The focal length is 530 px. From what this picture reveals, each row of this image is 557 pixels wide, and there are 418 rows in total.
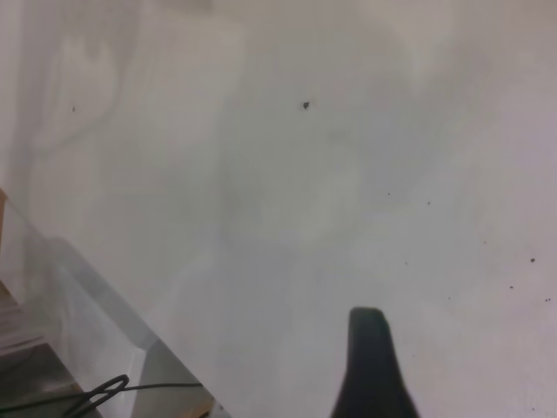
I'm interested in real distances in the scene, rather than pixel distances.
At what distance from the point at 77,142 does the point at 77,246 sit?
10.3cm

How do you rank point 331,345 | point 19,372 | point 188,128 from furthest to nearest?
1. point 19,372
2. point 188,128
3. point 331,345

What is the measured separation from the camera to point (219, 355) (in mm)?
401

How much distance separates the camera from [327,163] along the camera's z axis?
12.36 inches

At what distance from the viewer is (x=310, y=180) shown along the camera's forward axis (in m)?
0.324

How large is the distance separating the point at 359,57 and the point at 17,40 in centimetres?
43.9

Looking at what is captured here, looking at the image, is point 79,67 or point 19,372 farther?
point 19,372

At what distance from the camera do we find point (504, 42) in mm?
241

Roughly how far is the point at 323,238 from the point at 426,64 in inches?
4.53

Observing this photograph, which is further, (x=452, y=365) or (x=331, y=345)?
(x=331, y=345)

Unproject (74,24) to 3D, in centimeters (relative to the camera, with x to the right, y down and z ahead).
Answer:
(-18.3, -17.3, 49.0)

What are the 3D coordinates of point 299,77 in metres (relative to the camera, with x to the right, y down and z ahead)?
(0.016, -0.082, 0.321)

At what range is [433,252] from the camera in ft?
0.901

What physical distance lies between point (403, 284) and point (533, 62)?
12.6 cm

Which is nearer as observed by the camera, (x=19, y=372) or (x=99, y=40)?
(x=99, y=40)

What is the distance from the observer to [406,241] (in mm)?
284

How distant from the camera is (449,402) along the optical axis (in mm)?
278

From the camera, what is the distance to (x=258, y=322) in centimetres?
36.9

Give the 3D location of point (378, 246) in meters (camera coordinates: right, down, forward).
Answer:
(0.058, 0.019, 0.297)

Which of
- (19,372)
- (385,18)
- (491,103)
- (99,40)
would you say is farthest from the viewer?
(19,372)

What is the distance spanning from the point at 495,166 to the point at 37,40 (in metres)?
0.476

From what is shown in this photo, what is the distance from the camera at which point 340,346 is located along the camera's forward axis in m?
0.322

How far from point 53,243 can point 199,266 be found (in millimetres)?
240
